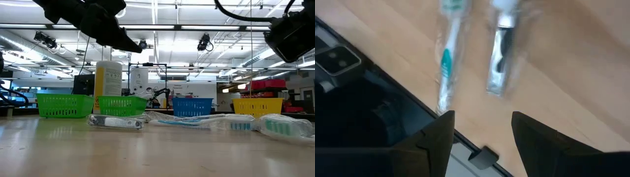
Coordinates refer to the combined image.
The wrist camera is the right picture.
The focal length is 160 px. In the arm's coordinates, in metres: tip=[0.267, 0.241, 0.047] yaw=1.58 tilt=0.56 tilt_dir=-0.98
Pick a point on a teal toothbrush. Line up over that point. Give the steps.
Teal toothbrush: pixel (446, 69)
Spot straight below the gripper: (510, 77)
Error right in the image ≈ -0.064 m
Error up in the image ≈ -0.003 m
Image right, in the arm's axes = (cos(yaw), sin(yaw)) = (cos(1.58), sin(1.58)) = (-0.009, 1.000)
Image up, in the arm's axes = (-sin(yaw), cos(yaw)) = (-1.000, -0.009)
Move = error right × image right + error up × image up = -0.064 × (-0.009, 1.000) + (-0.003) × (-1.000, -0.009) = (0.004, -0.064) m
Target = tip + move = (0.267, 0.241) + (0.004, -0.064) = (0.271, 0.177) m
Length of the move = √(0.004² + (-0.064)²) = 0.064 m
Lined up before moving (within 0.02 m)? 0.064 ≥ 0.02, so no
